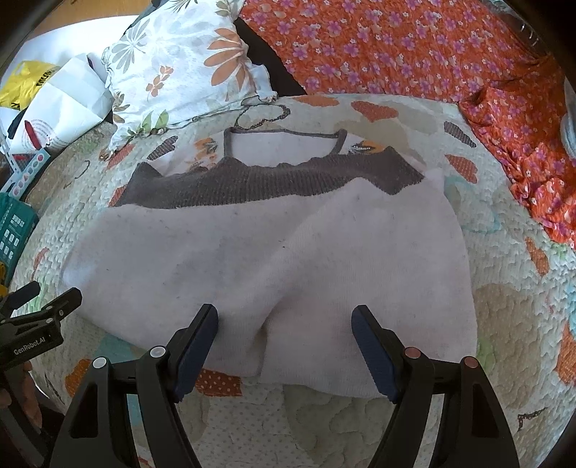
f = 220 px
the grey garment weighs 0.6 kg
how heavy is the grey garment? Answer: 0.6 kg
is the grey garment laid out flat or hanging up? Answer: it's laid out on the patterned fabric, a bit rumpled.
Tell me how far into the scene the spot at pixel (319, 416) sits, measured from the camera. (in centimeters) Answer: It's about 11 centimetres away.
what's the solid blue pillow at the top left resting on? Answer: the pillow isn't solid blue, it's white with a floral and leaf print, and it's resting on the patterned fabric.
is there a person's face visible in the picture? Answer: no, there's no face in view.
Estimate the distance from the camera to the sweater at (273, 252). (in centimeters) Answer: Looks like 14 centimetres.
